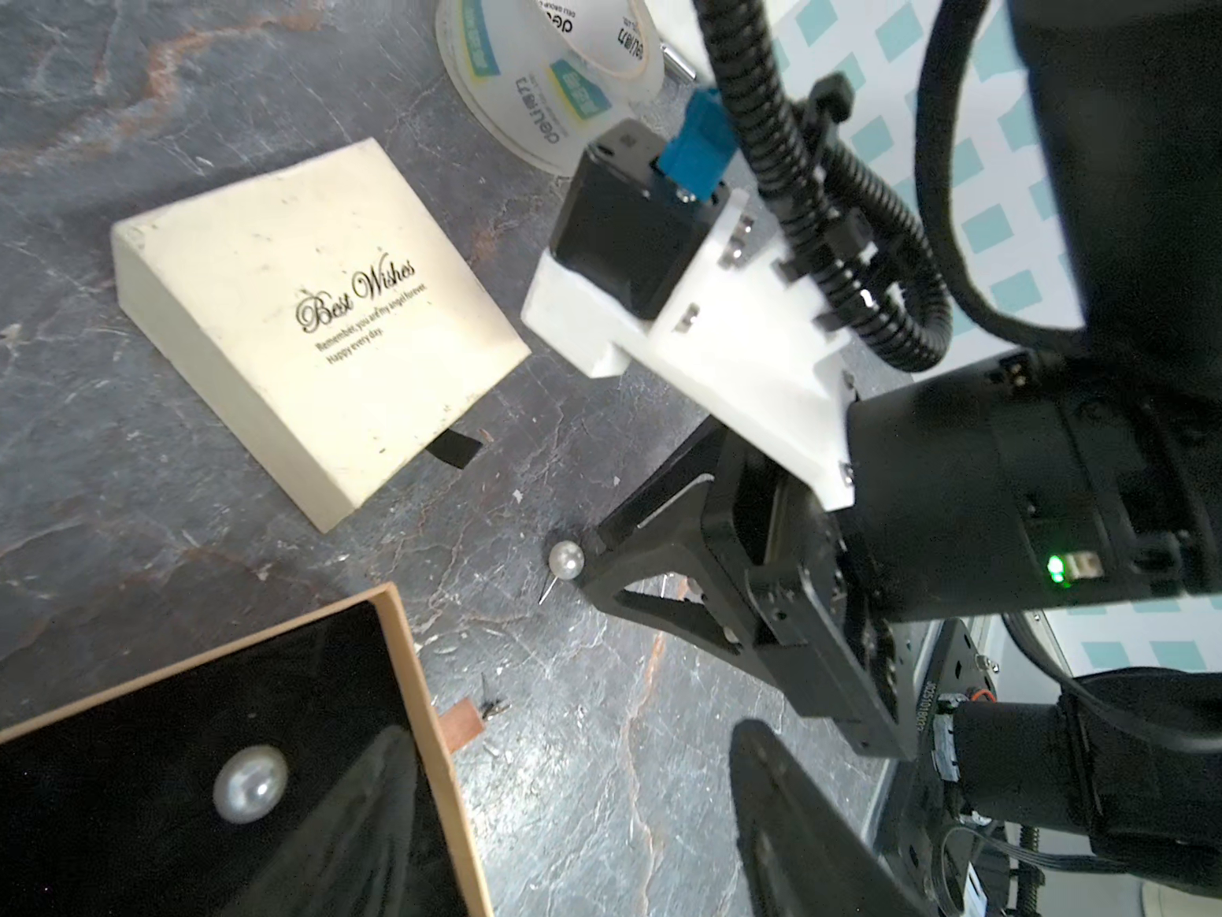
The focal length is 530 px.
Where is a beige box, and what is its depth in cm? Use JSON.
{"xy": [298, 284], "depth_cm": 13.8}
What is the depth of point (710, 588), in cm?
14.2
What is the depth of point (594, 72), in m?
0.226
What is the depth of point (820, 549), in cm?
11.6
